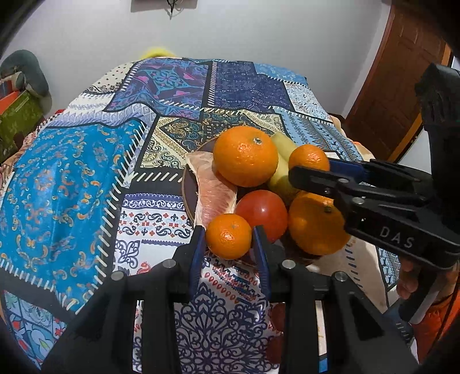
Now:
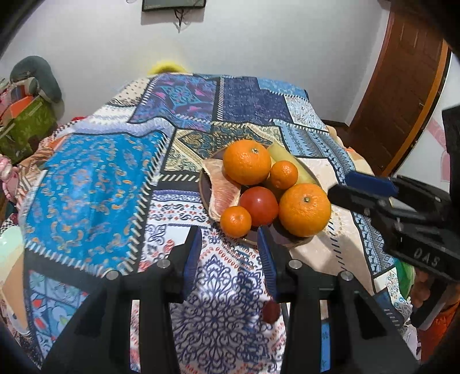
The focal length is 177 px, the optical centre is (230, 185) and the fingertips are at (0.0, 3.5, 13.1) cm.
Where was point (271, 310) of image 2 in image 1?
[277, 348]
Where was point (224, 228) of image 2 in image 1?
[215, 245]
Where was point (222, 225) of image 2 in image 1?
[212, 240]
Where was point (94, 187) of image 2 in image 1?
[56, 192]
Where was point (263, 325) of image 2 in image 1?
[267, 364]
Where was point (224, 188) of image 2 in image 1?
[214, 192]
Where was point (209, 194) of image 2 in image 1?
[195, 199]
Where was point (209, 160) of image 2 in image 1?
[196, 153]
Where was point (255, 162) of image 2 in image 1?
[258, 155]
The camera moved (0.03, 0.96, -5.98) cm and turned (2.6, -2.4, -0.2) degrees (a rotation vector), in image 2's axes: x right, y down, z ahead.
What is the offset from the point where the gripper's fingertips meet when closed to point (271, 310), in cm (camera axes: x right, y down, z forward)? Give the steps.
Same point in image 1: (277, 348)
Lens distortion: too large to triangulate
Depth by eye ≈ 14.4 cm
Right of the camera ≈ 4.1 cm
Down from the camera ≈ 12.8 cm
Offset = (right, down, depth) − fingertips = (4.1, 12.8, 14.4) − (0.0, 3.5, 13.1) = (4.1, 9.3, 1.3) cm
Between the fingers? no
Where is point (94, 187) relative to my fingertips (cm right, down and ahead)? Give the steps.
Same point in image 1: (56, 192)
Lens distortion: too large to triangulate
Depth by eye ≈ 19.0 cm
Right of the camera ≈ -18.6 cm
Down from the camera ≈ 0.3 cm
Offset = (right, down, depth) − fingertips = (-18.6, 0.3, 19.0) − (0.0, 3.5, 13.1) = (-18.6, -3.2, 5.9) cm
Between the fingers? no
